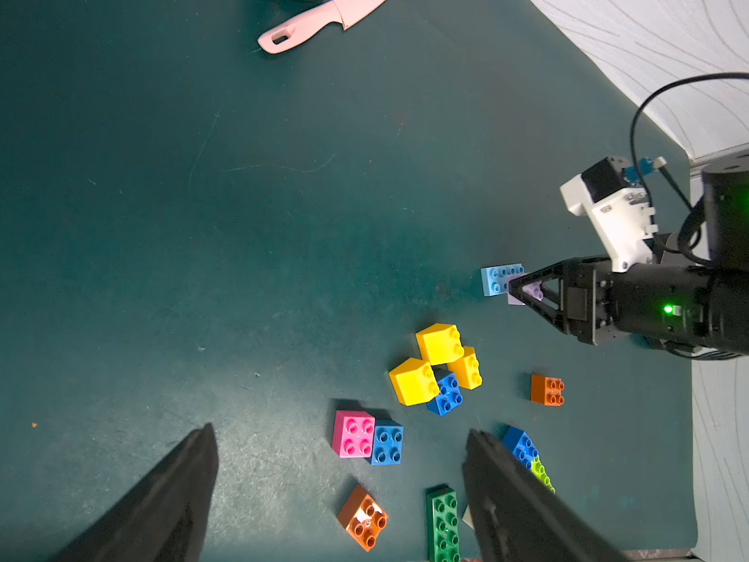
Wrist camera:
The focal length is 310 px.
Q: On the horizontal interval spanning the centers of the light blue longer brick at [495, 274] and the orange brick at [361, 518], which end, left or right, is the light blue longer brick at [495, 274] at?
A. right
B. left
A: A
Q: Numbering them 1 and 2 from the right in this photo, which gets number 1, the orange brick at [361, 518] or the light blue longer brick at [495, 274]?
A. the light blue longer brick
B. the orange brick
A: A
